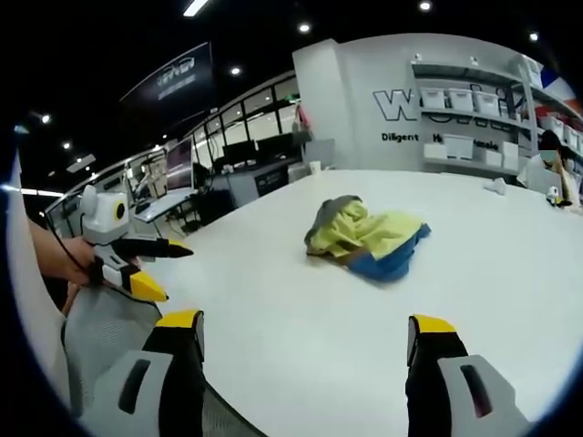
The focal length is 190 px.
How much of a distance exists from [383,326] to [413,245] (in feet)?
0.575

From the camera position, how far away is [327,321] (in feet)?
0.799

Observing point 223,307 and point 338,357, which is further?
point 223,307

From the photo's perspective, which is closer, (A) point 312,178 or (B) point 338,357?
(B) point 338,357

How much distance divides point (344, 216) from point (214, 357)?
36.8cm

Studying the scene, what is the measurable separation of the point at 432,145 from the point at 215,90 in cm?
203.1

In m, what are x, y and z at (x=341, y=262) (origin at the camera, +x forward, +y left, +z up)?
(0.347, -0.072, -0.064)

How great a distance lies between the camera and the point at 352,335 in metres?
0.215

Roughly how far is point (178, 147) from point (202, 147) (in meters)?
5.734

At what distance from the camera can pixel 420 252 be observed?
0.332 meters

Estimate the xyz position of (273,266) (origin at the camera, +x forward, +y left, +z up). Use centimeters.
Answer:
(38.7, 5.8, -7.8)

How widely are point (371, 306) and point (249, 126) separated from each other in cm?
481.8

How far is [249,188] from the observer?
2.362m

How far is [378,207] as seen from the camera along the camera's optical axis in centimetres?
56.2

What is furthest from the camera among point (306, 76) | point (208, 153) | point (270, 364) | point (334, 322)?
point (208, 153)

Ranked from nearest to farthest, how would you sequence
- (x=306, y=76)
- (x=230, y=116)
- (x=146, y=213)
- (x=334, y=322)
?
(x=334, y=322) < (x=146, y=213) < (x=306, y=76) < (x=230, y=116)

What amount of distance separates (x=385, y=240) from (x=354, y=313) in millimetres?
161

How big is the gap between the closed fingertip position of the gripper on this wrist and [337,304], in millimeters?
159

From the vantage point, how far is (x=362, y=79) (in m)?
2.044

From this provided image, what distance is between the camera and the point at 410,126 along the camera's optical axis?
203.9 cm

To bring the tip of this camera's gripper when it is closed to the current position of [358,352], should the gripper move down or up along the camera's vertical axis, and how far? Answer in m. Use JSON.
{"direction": "down", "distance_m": 0.094}

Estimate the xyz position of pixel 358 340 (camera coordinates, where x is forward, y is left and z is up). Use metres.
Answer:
(0.206, -0.071, -0.141)

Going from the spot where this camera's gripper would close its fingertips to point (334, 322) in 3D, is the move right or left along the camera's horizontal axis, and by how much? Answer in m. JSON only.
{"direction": "right", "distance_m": 0.033}

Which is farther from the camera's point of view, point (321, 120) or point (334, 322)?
point (321, 120)

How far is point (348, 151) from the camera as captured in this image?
2481 millimetres

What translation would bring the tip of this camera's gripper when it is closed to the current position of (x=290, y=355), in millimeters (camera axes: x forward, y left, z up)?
(75, 26, -103)

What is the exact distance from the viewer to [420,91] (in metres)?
1.370
